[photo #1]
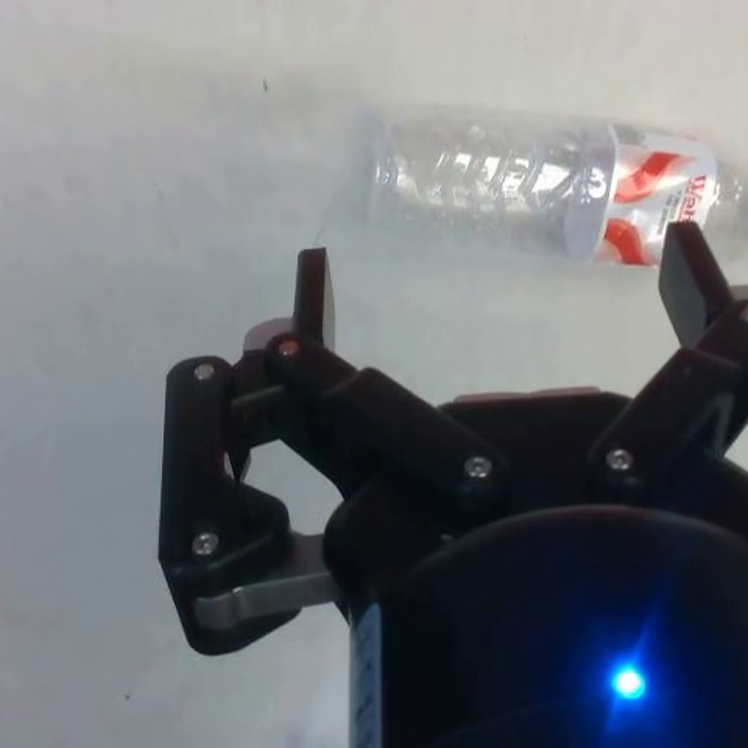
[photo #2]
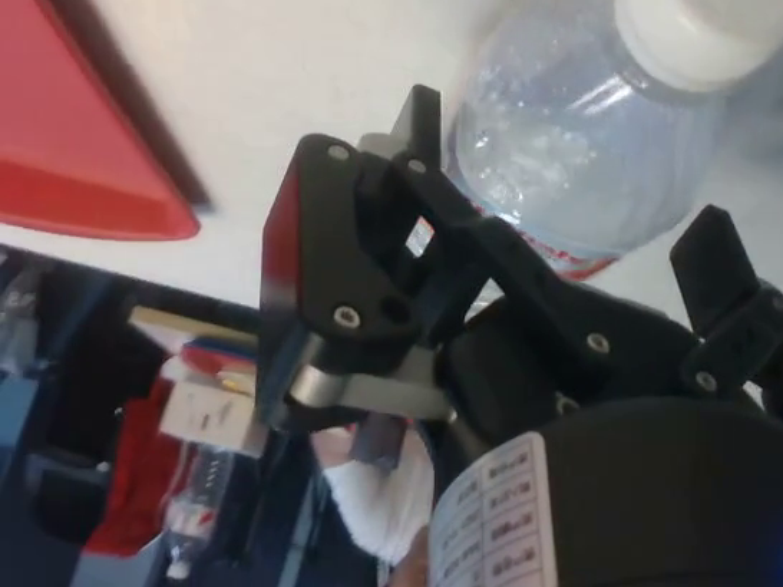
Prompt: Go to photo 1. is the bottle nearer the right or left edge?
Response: Right

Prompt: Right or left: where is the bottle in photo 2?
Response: Left

